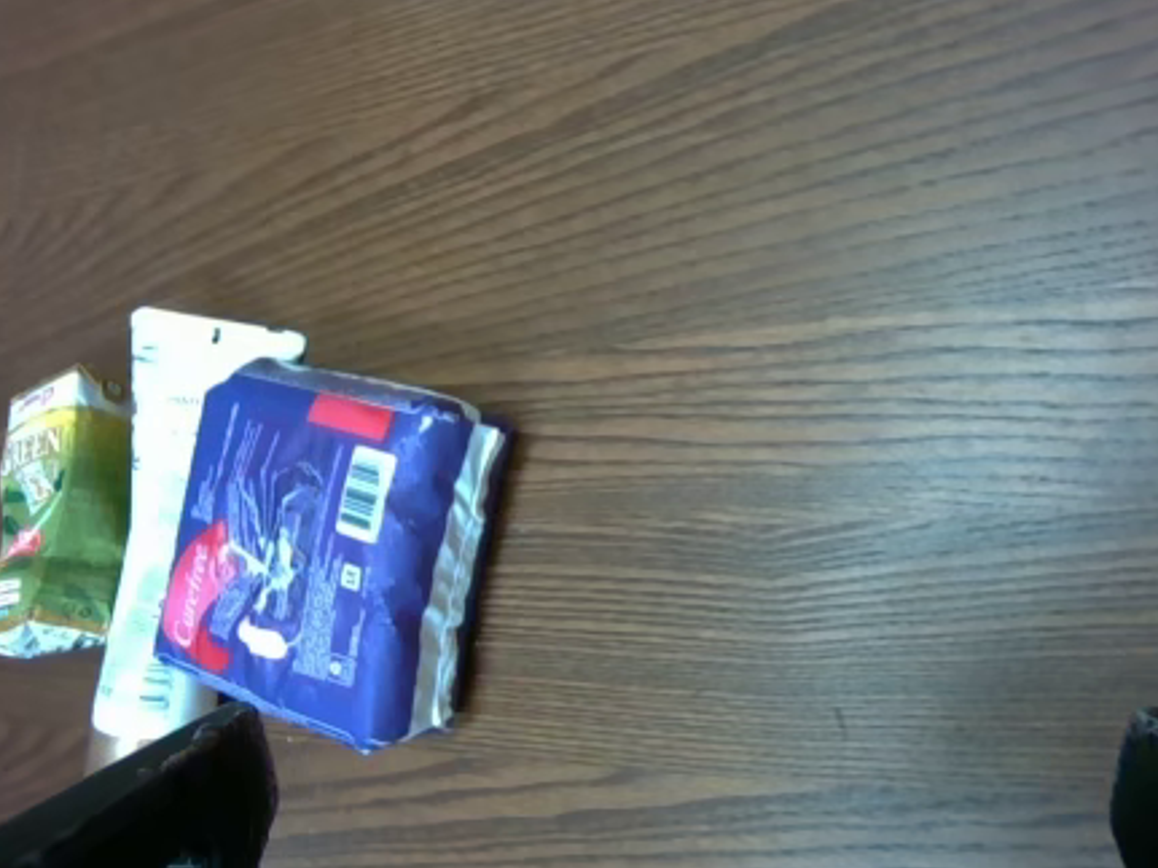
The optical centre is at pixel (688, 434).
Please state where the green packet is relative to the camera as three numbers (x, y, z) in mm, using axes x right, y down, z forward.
(-288, 70, 388)
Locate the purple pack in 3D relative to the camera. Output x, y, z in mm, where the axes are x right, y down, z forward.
(-125, 12, 319)
